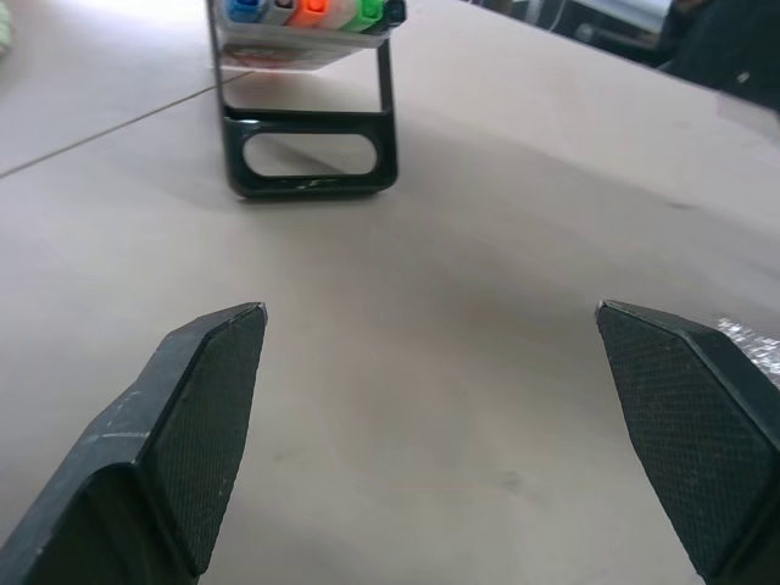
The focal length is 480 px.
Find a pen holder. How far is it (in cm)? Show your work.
Position in the image: (241, 45)
Edge pixels: (218, 103), (391, 91)
Span in the image = sqrt((391 - 218)^2 + (103 - 91)^2) = 173 px
Real span ≈ 7.3 cm
Depth = focal length * real span / span in the image = 480 * 7.3 / 173 = 20.3 cm
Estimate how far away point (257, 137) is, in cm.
23.1
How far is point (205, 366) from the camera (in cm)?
7.0
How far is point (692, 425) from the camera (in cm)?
7.0
